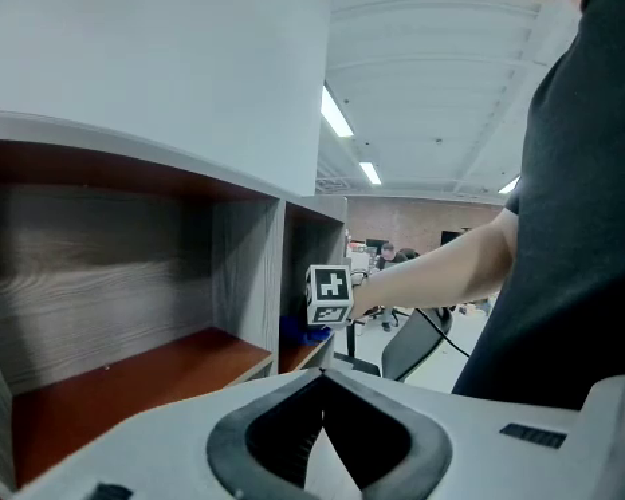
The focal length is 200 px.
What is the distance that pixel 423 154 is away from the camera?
3115 millimetres

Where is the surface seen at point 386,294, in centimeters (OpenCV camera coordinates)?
(12.2, 7.1, 31.2)

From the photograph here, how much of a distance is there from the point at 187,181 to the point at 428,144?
11.812 feet

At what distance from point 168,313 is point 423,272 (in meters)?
0.38

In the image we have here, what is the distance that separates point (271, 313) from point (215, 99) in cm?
34.3

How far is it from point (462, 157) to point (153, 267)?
4140 mm

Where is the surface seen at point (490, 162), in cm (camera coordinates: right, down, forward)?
(302.5, -158.5, 268.5)

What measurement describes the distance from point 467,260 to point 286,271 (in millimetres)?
389

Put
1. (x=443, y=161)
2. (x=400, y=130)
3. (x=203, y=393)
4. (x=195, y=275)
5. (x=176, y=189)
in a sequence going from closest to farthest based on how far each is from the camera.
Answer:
(x=203, y=393)
(x=176, y=189)
(x=195, y=275)
(x=400, y=130)
(x=443, y=161)

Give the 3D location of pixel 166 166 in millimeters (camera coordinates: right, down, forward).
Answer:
(-104, -61, 124)

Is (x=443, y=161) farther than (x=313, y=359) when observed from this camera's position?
Yes

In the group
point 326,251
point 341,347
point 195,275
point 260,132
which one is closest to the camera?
point 195,275

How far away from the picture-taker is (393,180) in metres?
4.00

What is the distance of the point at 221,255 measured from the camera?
0.29 m

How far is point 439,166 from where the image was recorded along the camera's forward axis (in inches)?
132.90

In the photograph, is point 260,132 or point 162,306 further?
point 260,132

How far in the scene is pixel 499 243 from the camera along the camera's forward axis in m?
0.24

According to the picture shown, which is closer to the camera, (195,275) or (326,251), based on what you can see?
(195,275)

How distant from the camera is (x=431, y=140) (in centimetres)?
263.9

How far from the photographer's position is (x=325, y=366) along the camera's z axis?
0.50 meters

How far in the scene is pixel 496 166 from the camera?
271.7 centimetres

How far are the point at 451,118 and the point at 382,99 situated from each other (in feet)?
3.02

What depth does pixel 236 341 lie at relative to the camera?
27.3cm
